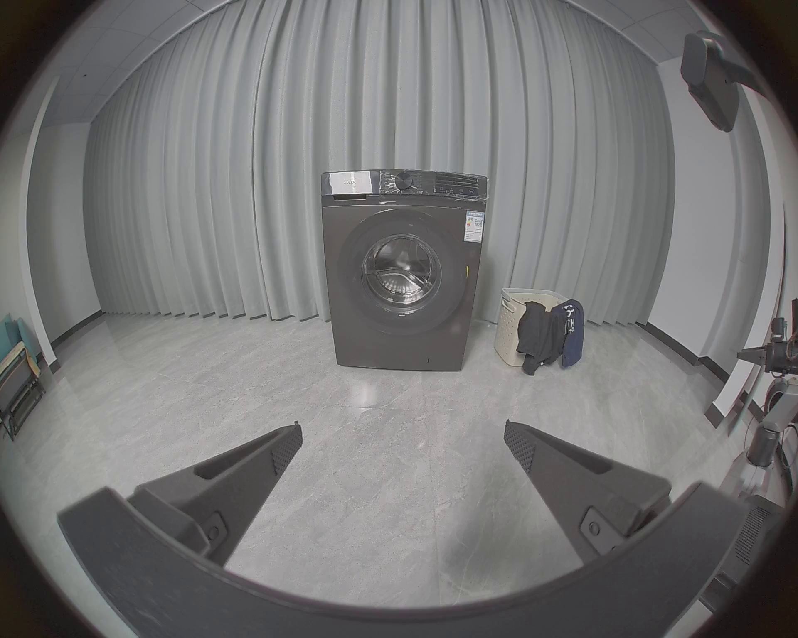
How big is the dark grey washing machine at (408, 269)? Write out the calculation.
Physical size ≈ 58.3 cm
Edges: (325, 266), (477, 273)
Size in the image = √((477 - 325)² + (273 - 266)²) = 152 px
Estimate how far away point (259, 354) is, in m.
1.080
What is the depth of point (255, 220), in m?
1.135
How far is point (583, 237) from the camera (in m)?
1.161
